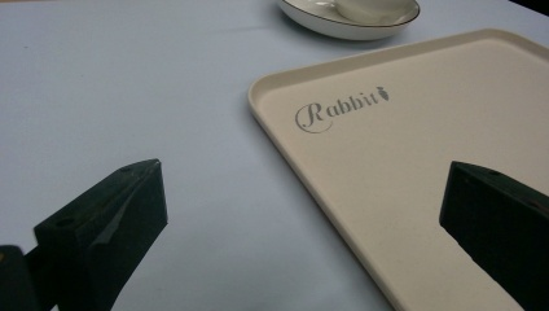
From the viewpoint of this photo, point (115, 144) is one hundred eighty-nine millimetres away.
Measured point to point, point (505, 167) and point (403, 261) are one hundred twenty-nine millimetres apart.
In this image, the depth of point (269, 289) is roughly one hundred thirty-eight millimetres.
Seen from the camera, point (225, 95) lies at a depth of two hundred thirty-seven millimetres.
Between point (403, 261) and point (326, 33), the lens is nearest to point (403, 261).
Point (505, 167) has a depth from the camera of two hundred twelve millimetres.
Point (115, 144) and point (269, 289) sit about one hundred thirty-eight millimetres from each other.
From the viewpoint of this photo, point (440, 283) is one hundred forty-eight millimetres away.
